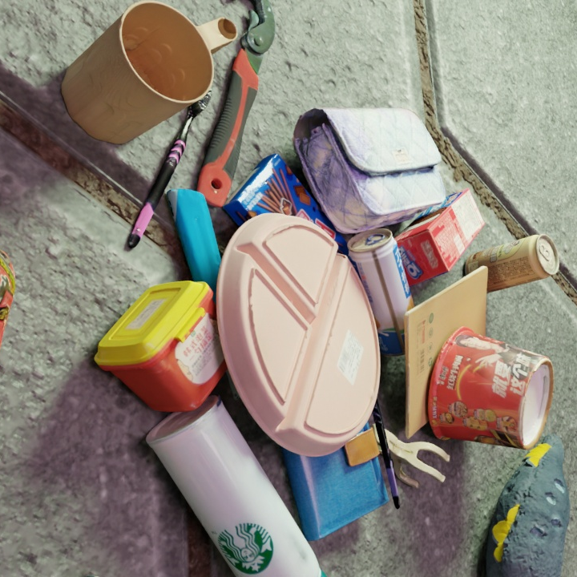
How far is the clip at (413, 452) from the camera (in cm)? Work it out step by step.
Opposite edges: (386, 438), (449, 459)
Actual size ≈ 7.2 cm
Apparent size = sqrt((449 - 386)^2 + (459 - 438)^2) = 66 px
Focal length ≈ 740 px
Distance = focal length * actual size / apparent size = 740 * 7.2 / 66 = 80.7 cm
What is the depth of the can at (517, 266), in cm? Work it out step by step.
Opposite edges: (463, 274), (555, 246)
Actual size ≈ 12.8 cm
Apparent size = sqrt((555 - 463)^2 + (274 - 246)^2) = 96 px
Distance = focal length * actual size / apparent size = 740 * 12.8 / 96 = 98.7 cm
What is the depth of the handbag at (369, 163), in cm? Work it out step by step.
Opposite edges: (299, 158), (441, 158)
Actual size ≈ 16.1 cm
Apparent size = 441 - 299 = 142 px
Distance = focal length * actual size / apparent size = 740 * 16.1 / 142 = 83.9 cm
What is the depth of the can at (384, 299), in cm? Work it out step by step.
Opposite edges: (359, 233), (401, 354)
Actual size ≈ 13.9 cm
Apparent size = sqrt((401 - 359)^2 + (354 - 233)^2) = 128 px
Distance = focal length * actual size / apparent size = 740 * 13.9 / 128 = 80.4 cm
